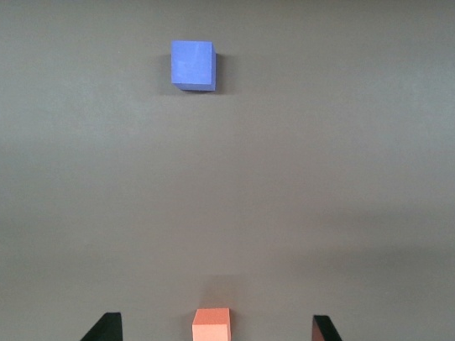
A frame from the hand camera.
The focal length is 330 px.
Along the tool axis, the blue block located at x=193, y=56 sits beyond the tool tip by 34.2 centimeters.
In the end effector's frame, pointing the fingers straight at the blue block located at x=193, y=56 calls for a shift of 5.6 centimeters to the left and 23.7 centimeters up.
